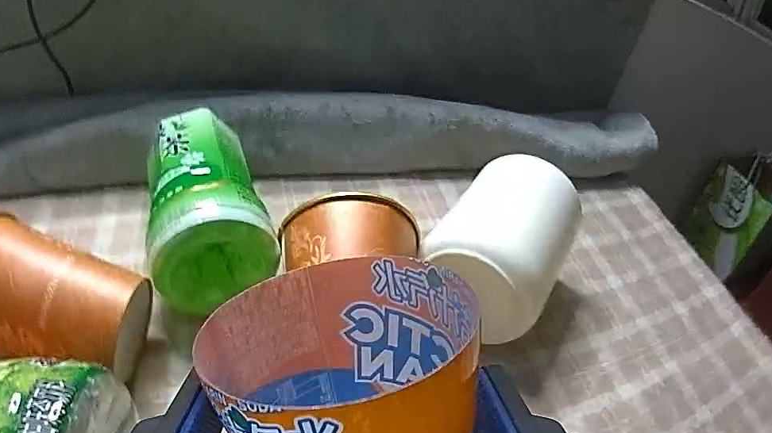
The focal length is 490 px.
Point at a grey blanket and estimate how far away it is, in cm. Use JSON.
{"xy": [82, 143], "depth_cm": 28.2}
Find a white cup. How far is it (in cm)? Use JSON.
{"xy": [510, 229], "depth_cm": 22.3}
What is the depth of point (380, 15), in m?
0.32
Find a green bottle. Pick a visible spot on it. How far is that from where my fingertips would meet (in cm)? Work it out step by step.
Where the fingertips would meet: pixel (348, 373), depth ≈ 13.1 cm
Green bottle: pixel (210, 232), depth ≈ 21.1 cm
Forward = object depth − fingertip depth = 21.1 − 13.1 = 8.0 cm
Right of the fingertips ≈ -6.1 cm
Down from the fingertips ≈ -4.1 cm
Distance = √(forward² + right² + down²) = √(8.0² + (-6.1)² + (-4.1)²) = 10.9 cm
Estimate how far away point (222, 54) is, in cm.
31.4
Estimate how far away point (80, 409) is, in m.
0.12
